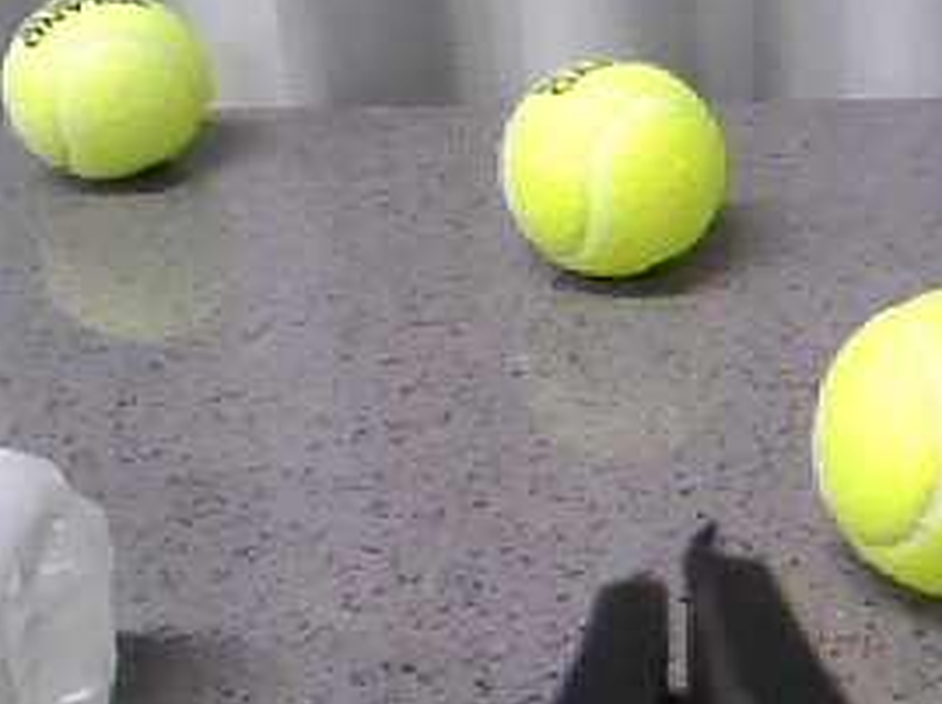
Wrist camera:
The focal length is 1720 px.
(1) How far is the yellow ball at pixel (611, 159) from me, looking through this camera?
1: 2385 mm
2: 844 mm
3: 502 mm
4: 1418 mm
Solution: 3
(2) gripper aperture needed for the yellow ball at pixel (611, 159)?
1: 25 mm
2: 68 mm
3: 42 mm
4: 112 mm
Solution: 2
